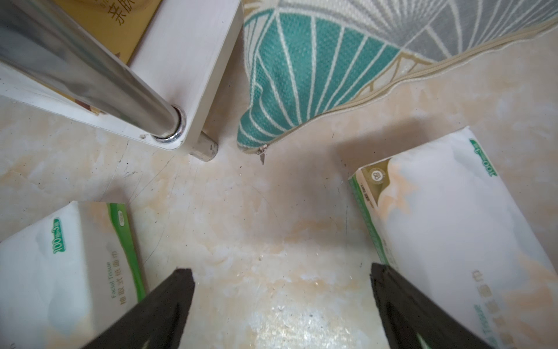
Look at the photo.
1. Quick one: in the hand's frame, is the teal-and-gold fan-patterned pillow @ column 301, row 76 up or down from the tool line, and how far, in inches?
up by 3.3
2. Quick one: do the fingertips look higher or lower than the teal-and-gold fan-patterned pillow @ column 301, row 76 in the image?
lower
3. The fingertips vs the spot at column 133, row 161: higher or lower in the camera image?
lower
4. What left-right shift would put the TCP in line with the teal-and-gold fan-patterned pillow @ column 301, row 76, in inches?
right by 0.4
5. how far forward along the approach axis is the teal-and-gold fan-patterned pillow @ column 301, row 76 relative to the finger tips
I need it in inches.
1.8
